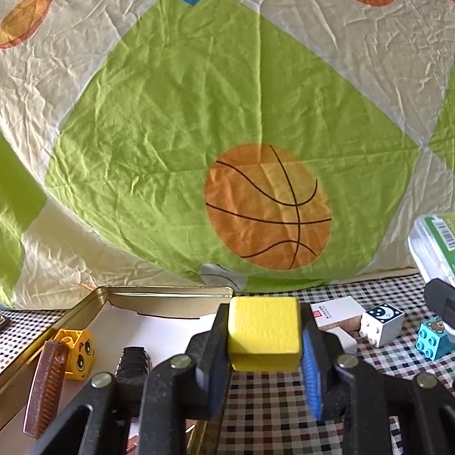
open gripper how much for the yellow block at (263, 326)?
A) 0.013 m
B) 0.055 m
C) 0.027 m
C)
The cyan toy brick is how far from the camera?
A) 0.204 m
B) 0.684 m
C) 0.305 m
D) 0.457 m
A)
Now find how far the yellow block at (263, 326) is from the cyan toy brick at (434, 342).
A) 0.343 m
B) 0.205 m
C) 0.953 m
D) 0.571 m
B)
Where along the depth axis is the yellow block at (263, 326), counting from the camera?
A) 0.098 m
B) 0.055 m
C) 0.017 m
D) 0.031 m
A)
